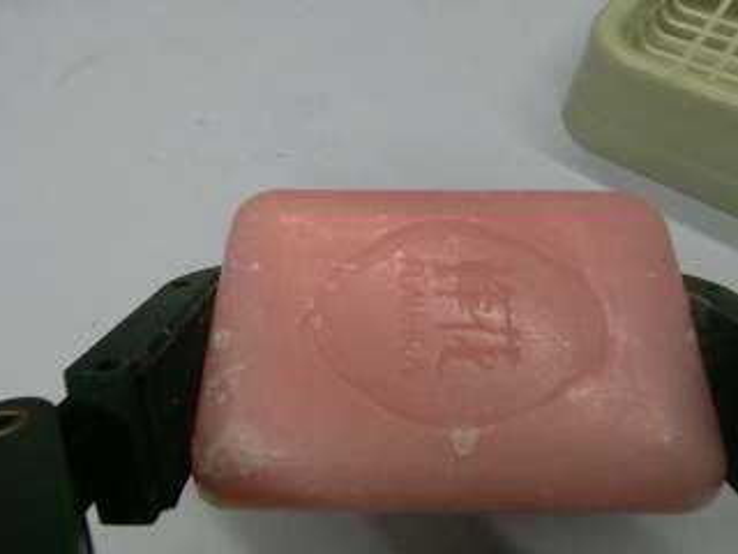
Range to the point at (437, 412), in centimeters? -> The point at (437, 412) sits about 6.7 centimeters away.
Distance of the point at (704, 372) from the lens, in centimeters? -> The camera is 7.1 centimeters from the point at (704, 372).
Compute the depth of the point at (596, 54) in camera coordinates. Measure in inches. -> Depth: 5.6 inches.
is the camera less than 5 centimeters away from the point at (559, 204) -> no
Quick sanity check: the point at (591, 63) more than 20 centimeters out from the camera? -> no
